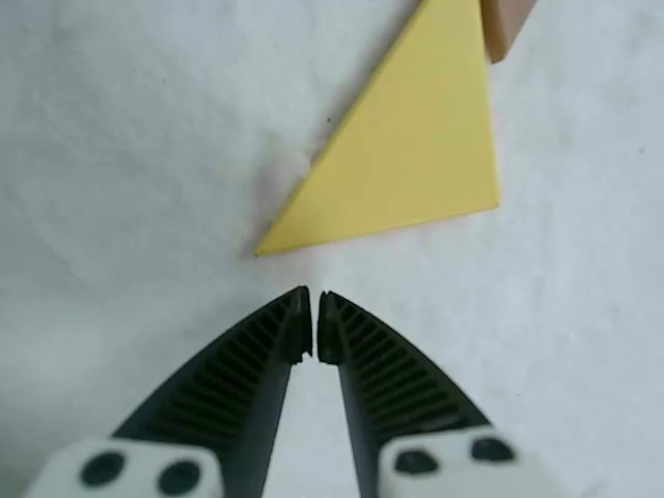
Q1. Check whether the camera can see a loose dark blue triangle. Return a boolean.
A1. false

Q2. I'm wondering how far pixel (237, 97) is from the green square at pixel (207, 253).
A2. There isn't a green square in this view.

